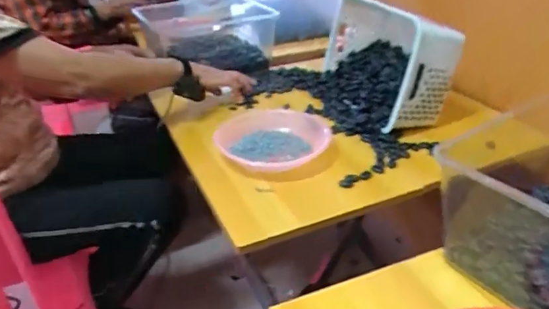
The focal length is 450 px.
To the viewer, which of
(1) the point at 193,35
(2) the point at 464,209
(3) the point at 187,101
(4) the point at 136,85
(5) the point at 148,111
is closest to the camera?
(2) the point at 464,209

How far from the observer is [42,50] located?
0.69 m

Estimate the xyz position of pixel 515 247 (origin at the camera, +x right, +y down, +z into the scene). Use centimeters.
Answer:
(28.4, 10.9, 53.9)

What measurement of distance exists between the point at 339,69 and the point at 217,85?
10.51 inches

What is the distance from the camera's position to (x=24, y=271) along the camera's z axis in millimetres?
817

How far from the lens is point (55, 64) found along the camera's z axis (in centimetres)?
71.1

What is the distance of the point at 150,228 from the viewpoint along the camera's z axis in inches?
33.27

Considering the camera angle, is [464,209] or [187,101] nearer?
[464,209]

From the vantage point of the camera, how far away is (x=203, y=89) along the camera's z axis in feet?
3.06

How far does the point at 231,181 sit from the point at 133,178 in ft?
0.91

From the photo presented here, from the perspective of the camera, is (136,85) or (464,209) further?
(136,85)

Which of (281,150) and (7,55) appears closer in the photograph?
(7,55)

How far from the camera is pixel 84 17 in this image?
1.46 m

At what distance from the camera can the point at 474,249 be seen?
0.53 metres

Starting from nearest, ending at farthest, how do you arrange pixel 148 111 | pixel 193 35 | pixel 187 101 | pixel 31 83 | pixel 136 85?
pixel 31 83, pixel 136 85, pixel 187 101, pixel 193 35, pixel 148 111

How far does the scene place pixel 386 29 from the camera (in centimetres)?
90.6

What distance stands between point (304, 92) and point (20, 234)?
2.026 feet

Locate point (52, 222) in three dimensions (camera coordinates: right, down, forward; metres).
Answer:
(-0.393, 0.120, 0.807)

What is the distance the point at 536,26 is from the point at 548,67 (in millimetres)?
76

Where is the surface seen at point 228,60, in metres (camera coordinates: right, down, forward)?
(-0.119, -0.243, 1.158)

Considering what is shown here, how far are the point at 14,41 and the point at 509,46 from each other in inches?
31.75

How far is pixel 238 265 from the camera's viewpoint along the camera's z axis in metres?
1.22
